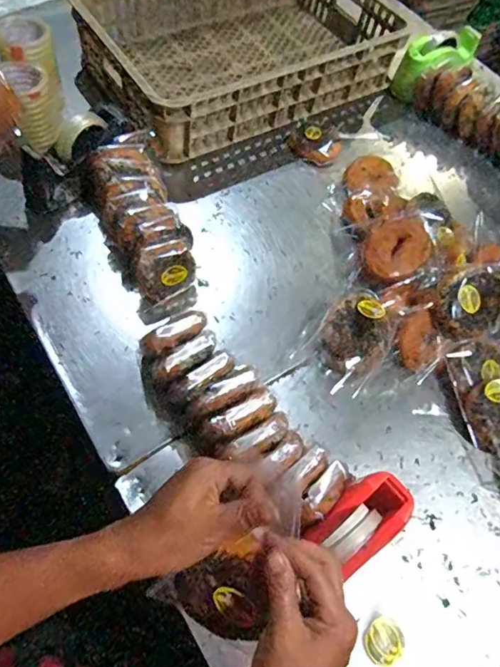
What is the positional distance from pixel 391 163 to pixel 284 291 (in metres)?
0.361

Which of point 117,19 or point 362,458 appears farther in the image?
point 117,19

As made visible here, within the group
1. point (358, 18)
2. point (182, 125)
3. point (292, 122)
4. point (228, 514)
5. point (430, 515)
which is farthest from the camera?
point (358, 18)

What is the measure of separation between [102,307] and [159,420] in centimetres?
20.8

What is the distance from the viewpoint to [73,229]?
846 millimetres

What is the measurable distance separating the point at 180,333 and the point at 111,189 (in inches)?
11.16

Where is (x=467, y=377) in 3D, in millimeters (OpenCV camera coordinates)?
(322, 64, 758)

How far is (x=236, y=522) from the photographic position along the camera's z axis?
0.388 m

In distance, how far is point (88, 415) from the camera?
0.702 m

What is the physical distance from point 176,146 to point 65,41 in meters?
0.520

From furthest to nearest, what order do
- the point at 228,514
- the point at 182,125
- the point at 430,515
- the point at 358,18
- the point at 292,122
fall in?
1. the point at 358,18
2. the point at 292,122
3. the point at 182,125
4. the point at 430,515
5. the point at 228,514

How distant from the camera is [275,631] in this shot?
1.217 ft

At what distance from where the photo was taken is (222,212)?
90.7 centimetres

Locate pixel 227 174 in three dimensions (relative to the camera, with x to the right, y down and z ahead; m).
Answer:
(-0.043, -0.309, 0.953)

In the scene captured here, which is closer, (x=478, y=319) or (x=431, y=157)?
(x=478, y=319)

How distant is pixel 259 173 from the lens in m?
0.969

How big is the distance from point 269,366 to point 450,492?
0.299 m

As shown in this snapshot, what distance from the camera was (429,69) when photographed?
3.466ft

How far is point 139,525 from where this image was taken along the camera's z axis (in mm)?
387

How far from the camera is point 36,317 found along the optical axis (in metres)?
0.758

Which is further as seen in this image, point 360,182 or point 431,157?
point 431,157

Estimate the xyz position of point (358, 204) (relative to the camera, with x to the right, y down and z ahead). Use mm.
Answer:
(192, -230, 886)

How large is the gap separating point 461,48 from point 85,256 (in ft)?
3.019
